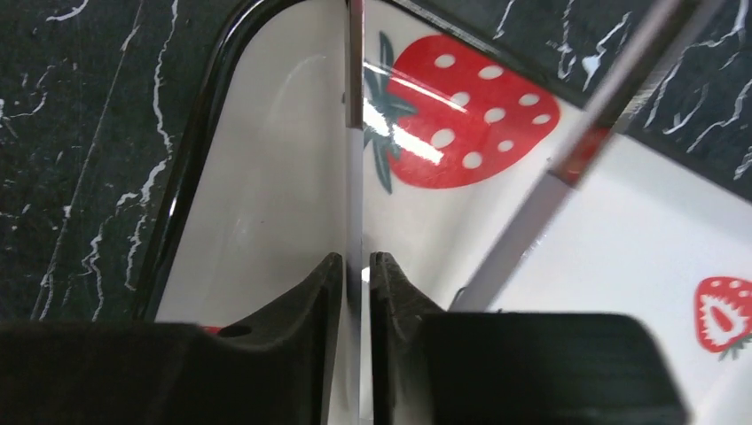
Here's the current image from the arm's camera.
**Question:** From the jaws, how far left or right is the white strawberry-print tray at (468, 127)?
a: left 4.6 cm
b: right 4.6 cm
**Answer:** b

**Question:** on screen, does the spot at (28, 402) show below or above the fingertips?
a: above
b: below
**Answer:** b

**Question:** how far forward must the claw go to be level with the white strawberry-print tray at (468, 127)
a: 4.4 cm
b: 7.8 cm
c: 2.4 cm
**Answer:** a

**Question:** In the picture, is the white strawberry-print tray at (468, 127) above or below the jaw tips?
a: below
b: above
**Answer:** b

